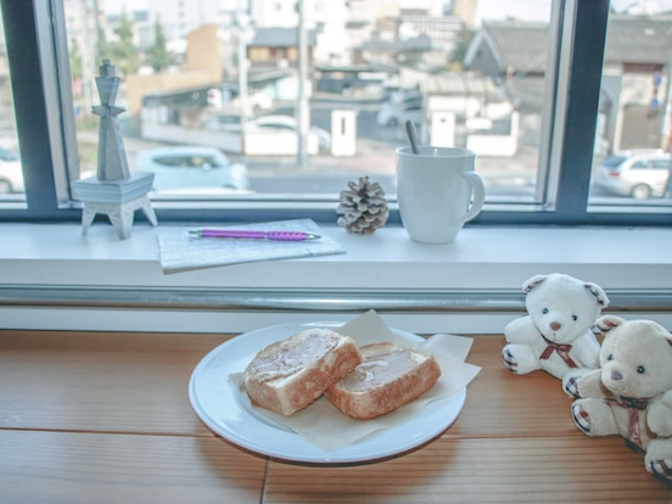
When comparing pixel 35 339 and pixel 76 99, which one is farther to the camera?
pixel 76 99

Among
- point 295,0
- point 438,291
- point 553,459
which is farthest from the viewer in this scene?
point 295,0

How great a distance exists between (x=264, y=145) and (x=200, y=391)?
565 mm

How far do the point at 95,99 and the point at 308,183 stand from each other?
400 millimetres

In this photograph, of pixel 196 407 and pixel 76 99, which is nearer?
pixel 196 407

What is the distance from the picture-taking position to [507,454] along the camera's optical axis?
61 centimetres

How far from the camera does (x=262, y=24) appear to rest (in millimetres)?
1061

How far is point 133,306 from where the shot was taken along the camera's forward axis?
2.80ft

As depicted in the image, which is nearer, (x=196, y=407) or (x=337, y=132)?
(x=196, y=407)

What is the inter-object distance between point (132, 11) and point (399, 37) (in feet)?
1.53

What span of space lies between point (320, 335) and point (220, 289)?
0.24 meters

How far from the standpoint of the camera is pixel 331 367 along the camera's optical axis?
2.12 ft

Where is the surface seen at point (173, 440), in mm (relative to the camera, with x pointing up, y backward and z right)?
(-195, -629, -168)

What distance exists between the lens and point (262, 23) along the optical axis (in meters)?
1.06

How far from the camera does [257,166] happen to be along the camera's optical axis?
1.12 meters

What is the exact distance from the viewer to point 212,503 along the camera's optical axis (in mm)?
539

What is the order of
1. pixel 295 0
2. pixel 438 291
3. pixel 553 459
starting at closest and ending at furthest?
pixel 553 459 < pixel 438 291 < pixel 295 0

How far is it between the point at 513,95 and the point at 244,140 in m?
0.48

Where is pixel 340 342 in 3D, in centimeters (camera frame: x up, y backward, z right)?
(-10, -66, 0)

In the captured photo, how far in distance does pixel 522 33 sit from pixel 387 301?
1.77 ft

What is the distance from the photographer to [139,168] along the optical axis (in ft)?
3.62

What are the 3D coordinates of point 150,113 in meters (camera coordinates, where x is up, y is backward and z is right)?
(0.25, -1.10, -0.34)

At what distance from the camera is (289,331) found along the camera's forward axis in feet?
2.65
